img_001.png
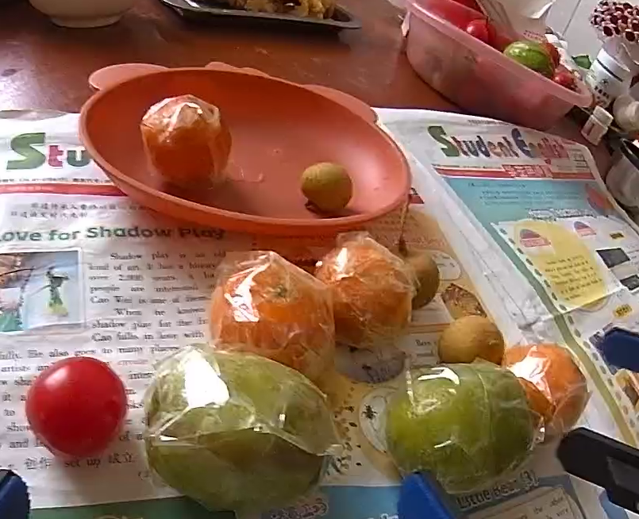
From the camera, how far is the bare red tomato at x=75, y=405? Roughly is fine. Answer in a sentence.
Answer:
The bare red tomato at x=75, y=405 is at a depth of 0.11 metres.
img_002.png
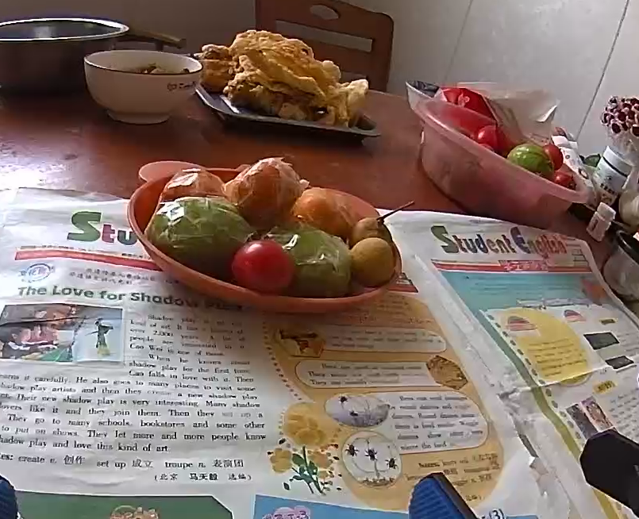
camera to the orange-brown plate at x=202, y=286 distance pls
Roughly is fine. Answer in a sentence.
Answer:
The orange-brown plate at x=202, y=286 has a depth from the camera of 0.22 metres.
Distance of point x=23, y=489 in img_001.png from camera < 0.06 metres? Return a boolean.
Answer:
false
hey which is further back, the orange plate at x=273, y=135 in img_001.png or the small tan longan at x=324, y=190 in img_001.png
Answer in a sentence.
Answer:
Comparing how far the orange plate at x=273, y=135 in img_001.png and the small tan longan at x=324, y=190 in img_001.png are from the camera, the farther is the orange plate.
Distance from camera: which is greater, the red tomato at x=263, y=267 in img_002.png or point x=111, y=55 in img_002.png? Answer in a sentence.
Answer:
When the red tomato at x=263, y=267 in img_002.png and point x=111, y=55 in img_002.png are compared by camera distance, the farther is point x=111, y=55 in img_002.png.
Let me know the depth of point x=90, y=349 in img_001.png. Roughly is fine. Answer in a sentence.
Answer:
In camera coordinates, point x=90, y=349 in img_001.png has a depth of 0.15 metres.
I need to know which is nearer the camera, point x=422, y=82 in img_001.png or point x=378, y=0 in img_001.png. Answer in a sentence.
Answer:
Of point x=422, y=82 in img_001.png and point x=378, y=0 in img_001.png, the one in front from the camera's view is point x=422, y=82 in img_001.png.
